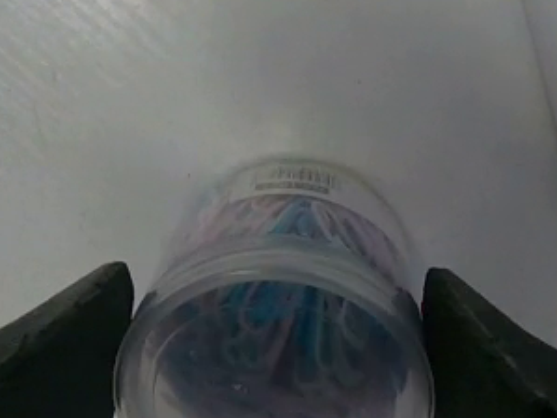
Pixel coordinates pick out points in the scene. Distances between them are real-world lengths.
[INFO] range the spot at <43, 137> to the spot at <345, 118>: 0.070 meters
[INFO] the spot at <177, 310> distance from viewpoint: 0.128 meters
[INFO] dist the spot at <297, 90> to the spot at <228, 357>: 0.063 meters
